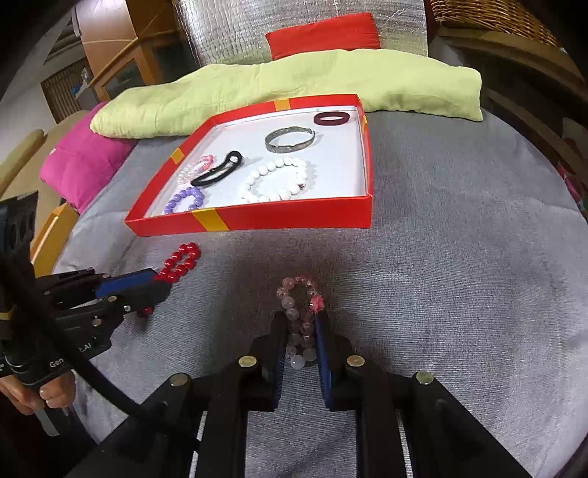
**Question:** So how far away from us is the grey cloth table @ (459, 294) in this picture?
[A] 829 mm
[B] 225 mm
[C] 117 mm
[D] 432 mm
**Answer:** C

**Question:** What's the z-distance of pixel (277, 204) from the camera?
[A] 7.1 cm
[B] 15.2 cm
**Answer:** B

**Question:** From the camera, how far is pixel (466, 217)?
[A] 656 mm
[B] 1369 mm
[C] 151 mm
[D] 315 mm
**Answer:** C

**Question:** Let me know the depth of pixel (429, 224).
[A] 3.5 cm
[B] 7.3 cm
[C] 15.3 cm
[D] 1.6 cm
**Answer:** C

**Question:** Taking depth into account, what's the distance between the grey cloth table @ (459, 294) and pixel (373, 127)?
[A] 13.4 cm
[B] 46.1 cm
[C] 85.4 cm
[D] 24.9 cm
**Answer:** D

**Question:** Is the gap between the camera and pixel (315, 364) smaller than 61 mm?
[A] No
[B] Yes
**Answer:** A

